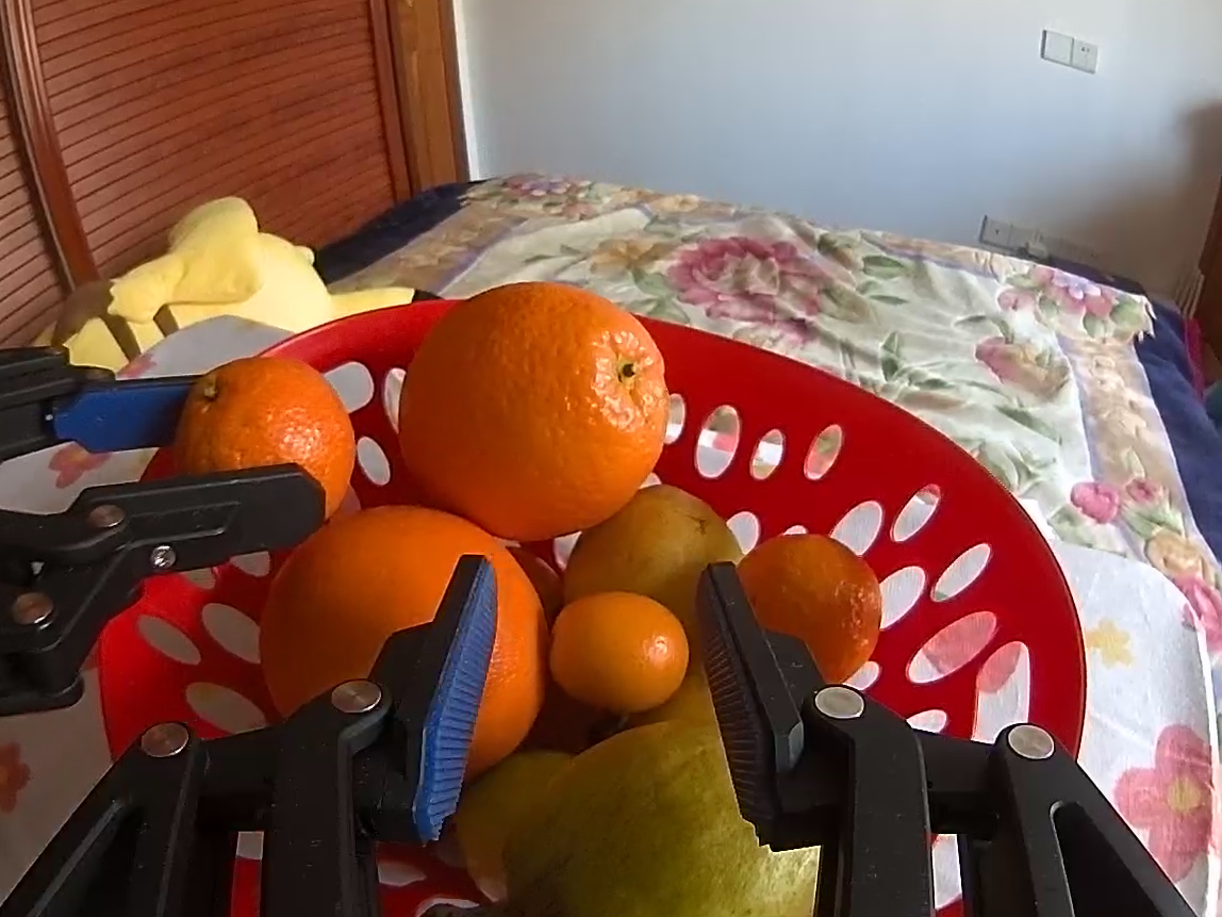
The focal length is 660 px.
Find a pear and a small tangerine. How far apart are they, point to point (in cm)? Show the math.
Pear: pixel (657, 861), depth ≈ 8.4 cm
Small tangerine: pixel (620, 650), depth ≈ 15.2 cm
Difference in the image plane ≈ 1.2 cm
Depth difference = 15.2 - 8.4 = 6.8 cm
Distance = √(difference in the image plane² + depth difference²) = √(1.2² + 6.8²) = 6.9 cm
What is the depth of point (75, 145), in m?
0.603
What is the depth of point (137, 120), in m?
0.681
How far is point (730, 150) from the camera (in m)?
1.905
